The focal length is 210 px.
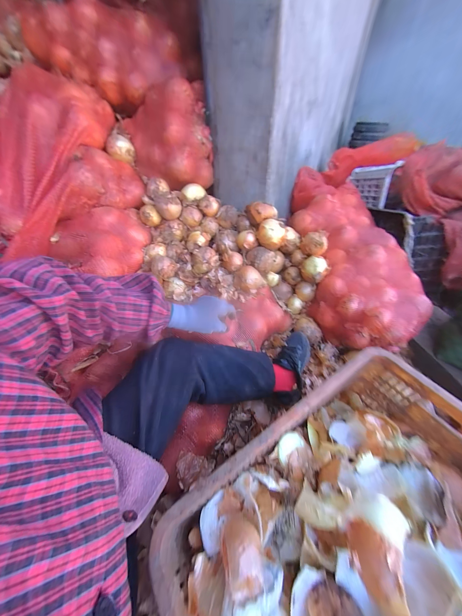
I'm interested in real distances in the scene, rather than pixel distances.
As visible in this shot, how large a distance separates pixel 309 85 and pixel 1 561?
1423 millimetres

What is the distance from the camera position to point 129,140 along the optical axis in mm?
785

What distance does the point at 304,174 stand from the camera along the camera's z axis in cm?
109.0

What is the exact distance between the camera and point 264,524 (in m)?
0.323

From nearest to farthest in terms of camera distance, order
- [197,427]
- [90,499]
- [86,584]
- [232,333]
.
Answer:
[86,584]
[90,499]
[197,427]
[232,333]

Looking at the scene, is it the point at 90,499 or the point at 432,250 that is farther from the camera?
the point at 432,250

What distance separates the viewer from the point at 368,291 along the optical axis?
0.651 metres

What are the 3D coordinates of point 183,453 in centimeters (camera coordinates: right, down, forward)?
(-11.3, 34.5, 49.1)

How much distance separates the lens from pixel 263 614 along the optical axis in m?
0.259

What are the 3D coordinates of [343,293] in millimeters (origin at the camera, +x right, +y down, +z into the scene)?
(368, -49, 677)

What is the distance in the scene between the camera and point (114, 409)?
39.2cm

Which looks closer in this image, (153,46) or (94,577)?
(94,577)

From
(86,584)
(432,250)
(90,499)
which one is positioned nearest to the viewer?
(86,584)

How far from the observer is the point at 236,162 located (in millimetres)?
756

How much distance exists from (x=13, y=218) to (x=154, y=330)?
660mm

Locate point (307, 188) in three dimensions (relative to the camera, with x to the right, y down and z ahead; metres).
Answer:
(0.371, -0.579, 1.001)

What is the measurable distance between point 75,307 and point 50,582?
25.2 cm

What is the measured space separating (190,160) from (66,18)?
596mm

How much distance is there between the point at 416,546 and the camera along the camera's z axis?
282 millimetres

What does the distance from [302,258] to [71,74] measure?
1.056 metres

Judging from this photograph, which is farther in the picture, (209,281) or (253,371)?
(209,281)

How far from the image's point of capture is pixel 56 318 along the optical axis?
248 millimetres

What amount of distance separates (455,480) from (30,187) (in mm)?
1264
